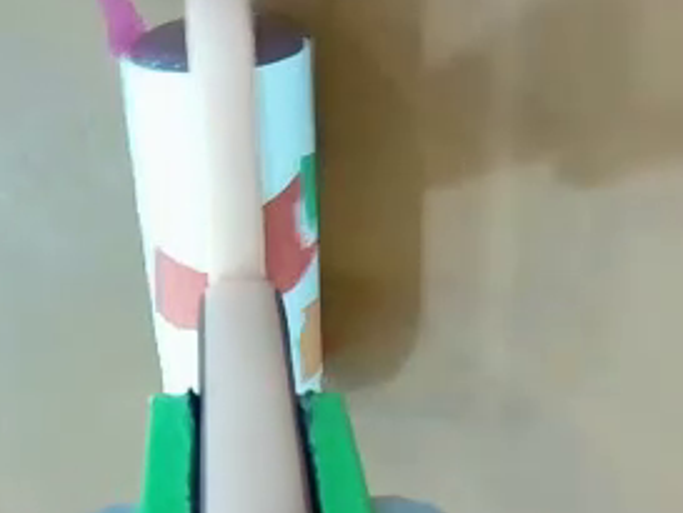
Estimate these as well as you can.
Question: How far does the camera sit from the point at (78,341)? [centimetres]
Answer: about 33.8 centimetres

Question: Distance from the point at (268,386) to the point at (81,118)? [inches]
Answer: about 6.4 inches

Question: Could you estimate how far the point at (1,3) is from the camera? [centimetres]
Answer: about 28.5 centimetres

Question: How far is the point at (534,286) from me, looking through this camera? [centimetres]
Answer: about 21.1 centimetres

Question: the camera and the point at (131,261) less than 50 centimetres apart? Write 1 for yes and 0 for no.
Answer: 1

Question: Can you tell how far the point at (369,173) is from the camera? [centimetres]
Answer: about 22.6 centimetres

